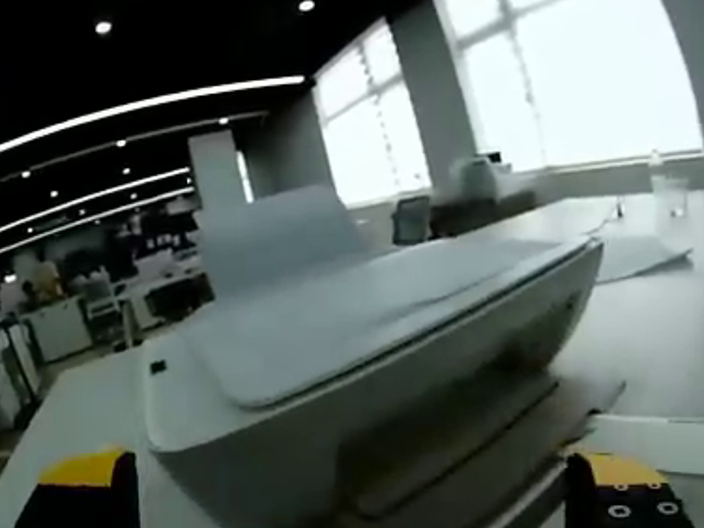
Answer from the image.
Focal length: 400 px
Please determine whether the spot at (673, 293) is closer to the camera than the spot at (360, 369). No
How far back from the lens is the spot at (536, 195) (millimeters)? 2567 millimeters
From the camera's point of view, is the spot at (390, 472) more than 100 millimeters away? Yes
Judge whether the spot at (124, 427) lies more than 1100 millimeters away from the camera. No
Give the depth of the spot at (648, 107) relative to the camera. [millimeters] 1697 millimeters
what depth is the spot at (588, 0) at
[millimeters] 1731 millimeters
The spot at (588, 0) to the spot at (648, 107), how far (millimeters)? 774 millimeters
